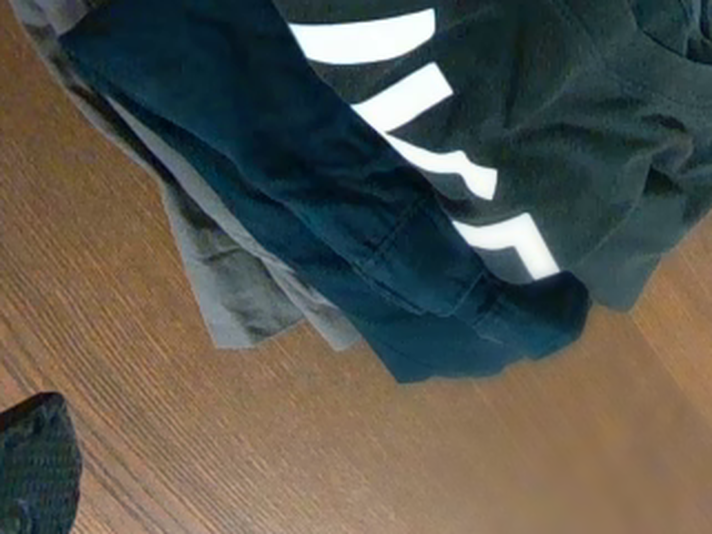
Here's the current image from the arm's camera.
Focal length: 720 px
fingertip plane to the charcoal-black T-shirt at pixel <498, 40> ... 0.193 m
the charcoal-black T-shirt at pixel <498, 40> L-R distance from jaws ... 0.025 m right
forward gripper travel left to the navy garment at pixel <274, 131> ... 0.197 m
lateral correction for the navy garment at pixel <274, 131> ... left
